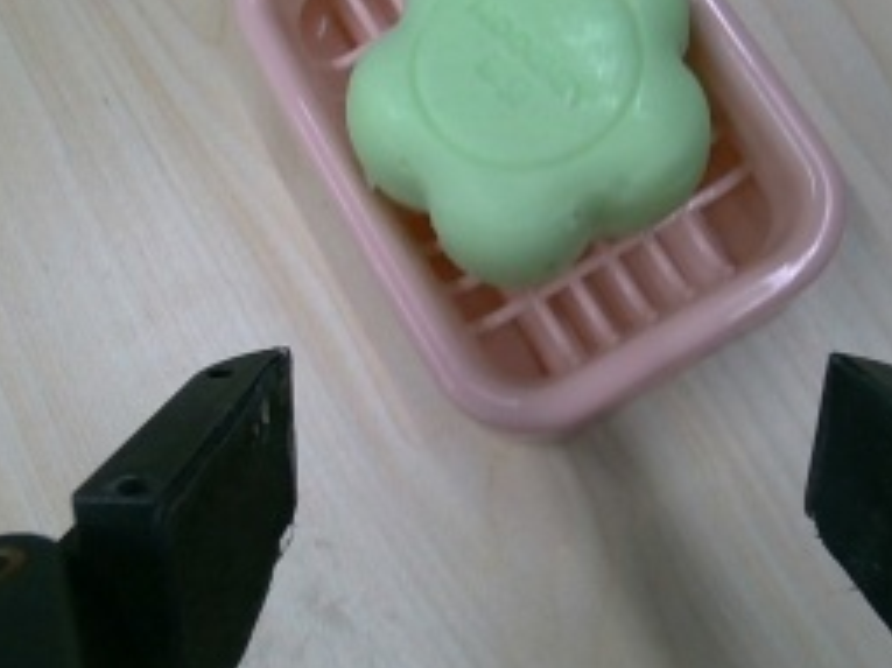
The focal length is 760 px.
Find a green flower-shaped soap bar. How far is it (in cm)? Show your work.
Position in the image: (526, 120)
Edges: (370, 171), (687, 7)
Size in the image = √((687 − 370)² + (171 − 7)²) = 357 px
True size ≈ 6.2 cm
Depth = focal length × true size / size in the image = 760 × 6.2 / 357 = 13.2 cm
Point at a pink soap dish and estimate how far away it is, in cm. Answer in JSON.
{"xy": [547, 351], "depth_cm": 15.8}
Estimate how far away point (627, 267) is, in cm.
15.9
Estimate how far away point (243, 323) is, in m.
0.18
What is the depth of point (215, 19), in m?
0.20
